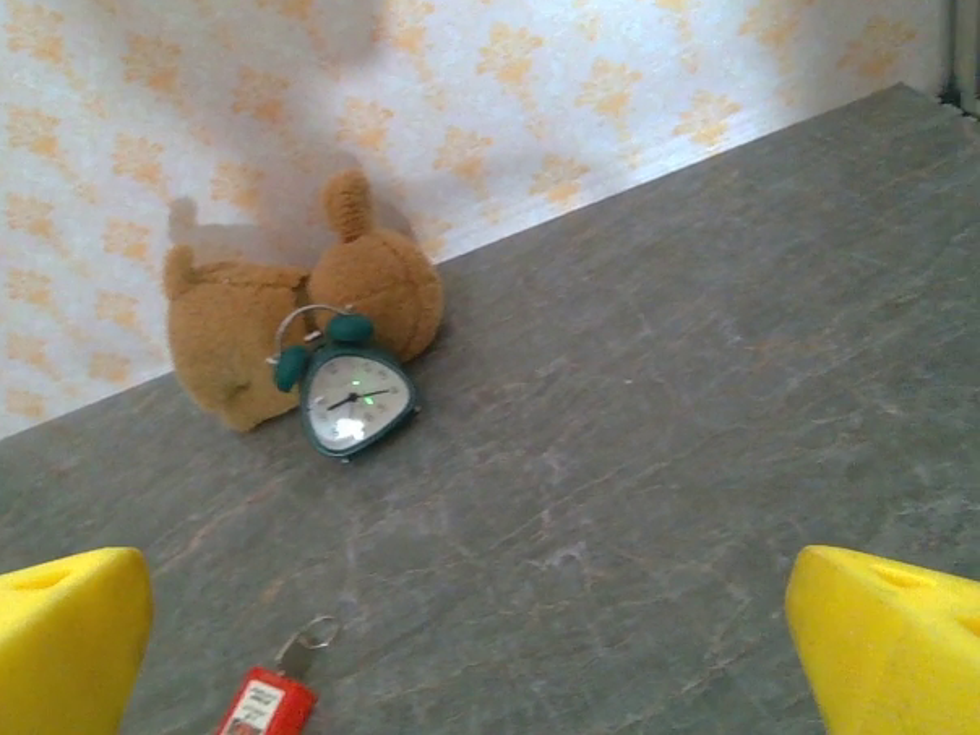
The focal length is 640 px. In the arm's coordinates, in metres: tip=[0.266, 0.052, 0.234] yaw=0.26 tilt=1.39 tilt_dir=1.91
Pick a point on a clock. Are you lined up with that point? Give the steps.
Clock: pixel (357, 396)
Going straight down, the gripper lands: below the image
Gap right in the image ≈ -0.174 m
Gap up in the image ≈ 0.296 m
Image right, in the arm's axes = (cos(yaw), sin(yaw)) = (cos(0.26), sin(0.26)) = (0.966, 0.257)
Image up, in the arm's axes = (-sin(yaw), cos(yaw)) = (-0.257, 0.966)
Move = gap right × image right + gap up × image up = -0.174 × (0.966, 0.257) + 0.296 × (-0.257, 0.966) = (-0.244, 0.241) m
Target = tip + move = (0.266, 0.052) + (-0.244, 0.241) = (0.022, 0.293) m
Distance to move = √((-0.244)² + 0.241²) = 0.343 m
Lined up (within 0.02 m)? 0.343 ≥ 0.02, so no
